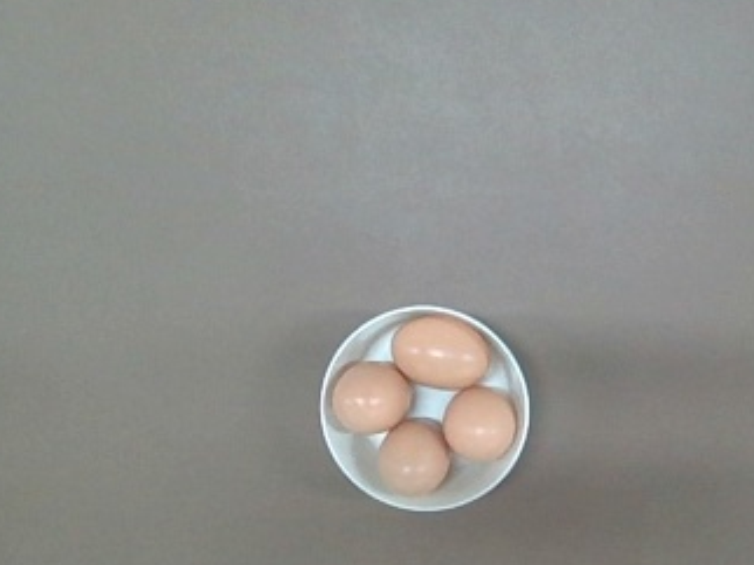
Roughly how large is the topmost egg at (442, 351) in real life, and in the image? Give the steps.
Real span ≈ 5.6 cm
Edge pixels: (392, 351), (488, 351)
Span in pixels = 488 − 392 = 96 px
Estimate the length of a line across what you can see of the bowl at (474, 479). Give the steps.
Real span ≈ 11.9 cm
Edge pixels: (423, 305), (423, 509)
Span in pixels = 509 − 305 = 204 px
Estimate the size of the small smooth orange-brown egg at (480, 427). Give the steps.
Real span ≈ 4.2 cm
Edge pixels: (480, 387), (480, 460)
Span in pixels = 460 − 387 = 73 px
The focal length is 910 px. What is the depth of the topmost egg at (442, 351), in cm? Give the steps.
Depth = focal length × real span ÷ span in pixels = 910 × 5.6 ÷ 96 = 53.1 cm
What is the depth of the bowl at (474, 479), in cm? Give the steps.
Depth = focal length × real span ÷ span in pixels = 910 × 11.9 ÷ 204 = 53.1 cm
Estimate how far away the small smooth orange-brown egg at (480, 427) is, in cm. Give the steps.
Depth = focal length × real span ÷ span in pixels = 910 × 4.2 ÷ 73 = 52.4 cm
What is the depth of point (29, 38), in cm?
53.7
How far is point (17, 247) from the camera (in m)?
0.56
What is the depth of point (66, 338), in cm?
56.3
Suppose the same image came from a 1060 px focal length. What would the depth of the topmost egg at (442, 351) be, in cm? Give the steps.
Depth = focal length × real span ÷ span in pixels = 1060 × 5.6 ÷ 96 = 61.8 cm
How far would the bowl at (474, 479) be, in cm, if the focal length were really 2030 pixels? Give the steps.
Depth = focal length × real span ÷ span in pixels = 2030 × 11.9 ÷ 204 = 118.4 cm
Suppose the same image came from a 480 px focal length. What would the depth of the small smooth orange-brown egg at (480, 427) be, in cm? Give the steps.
Depth = focal length × real span ÷ span in pixels = 480 × 4.2 ÷ 73 = 27.6 cm
